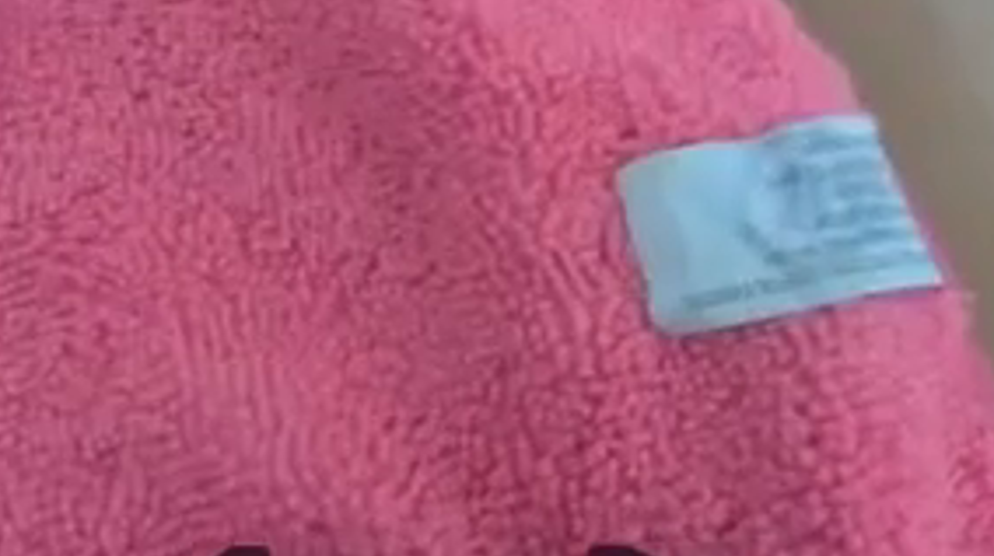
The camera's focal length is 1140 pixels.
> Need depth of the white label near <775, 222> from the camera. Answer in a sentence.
The camera is separated from the white label near <775, 222> by 4 in.
